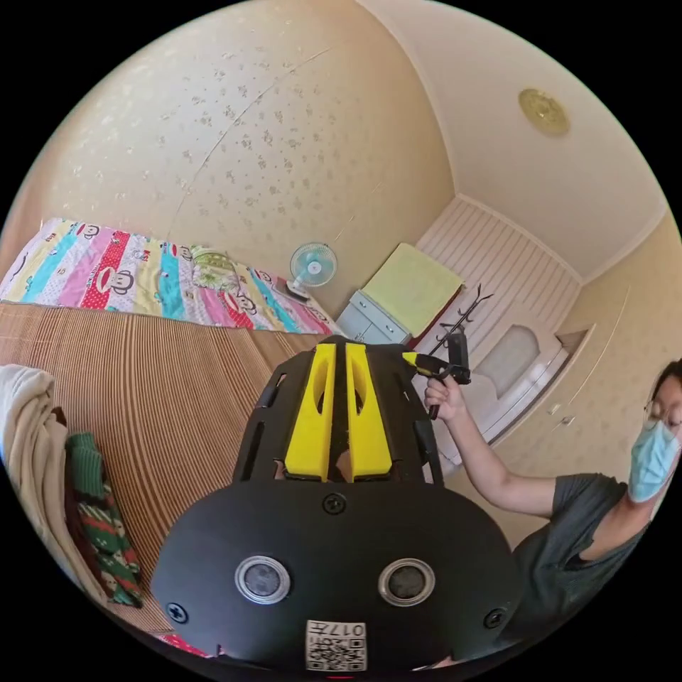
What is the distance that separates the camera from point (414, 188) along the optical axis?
172.3 cm

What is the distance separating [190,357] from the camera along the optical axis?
1.663 feet

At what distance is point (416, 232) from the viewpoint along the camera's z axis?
228.5cm

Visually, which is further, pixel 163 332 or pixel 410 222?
pixel 410 222

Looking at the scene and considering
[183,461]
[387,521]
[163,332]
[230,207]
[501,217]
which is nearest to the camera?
[387,521]

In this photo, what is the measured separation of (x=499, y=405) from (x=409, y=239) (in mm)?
2369

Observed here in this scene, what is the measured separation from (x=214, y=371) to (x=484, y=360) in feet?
8.358

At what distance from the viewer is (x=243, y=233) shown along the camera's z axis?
115.4cm

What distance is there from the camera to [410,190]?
1.711 meters

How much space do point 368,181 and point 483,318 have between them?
6.325ft

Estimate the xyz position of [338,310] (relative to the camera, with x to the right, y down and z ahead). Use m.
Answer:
(-0.063, -0.461, 2.412)

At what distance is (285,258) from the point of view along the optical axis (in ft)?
4.967

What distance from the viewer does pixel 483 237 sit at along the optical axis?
1.990 m

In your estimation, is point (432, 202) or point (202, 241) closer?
point (202, 241)

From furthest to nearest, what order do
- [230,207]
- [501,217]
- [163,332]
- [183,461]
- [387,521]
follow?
[501,217], [230,207], [163,332], [183,461], [387,521]

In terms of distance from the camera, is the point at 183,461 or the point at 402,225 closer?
the point at 183,461

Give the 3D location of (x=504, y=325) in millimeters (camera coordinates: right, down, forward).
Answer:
(1888, -259, 1887)

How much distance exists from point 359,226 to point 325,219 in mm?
414

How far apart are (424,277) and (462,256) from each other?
0.698 metres

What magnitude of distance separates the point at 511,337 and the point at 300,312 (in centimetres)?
232.4

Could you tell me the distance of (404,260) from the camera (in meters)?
2.212

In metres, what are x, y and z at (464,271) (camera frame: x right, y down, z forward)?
(1.520, -0.952, 2.134)

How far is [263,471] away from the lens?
0.188 feet
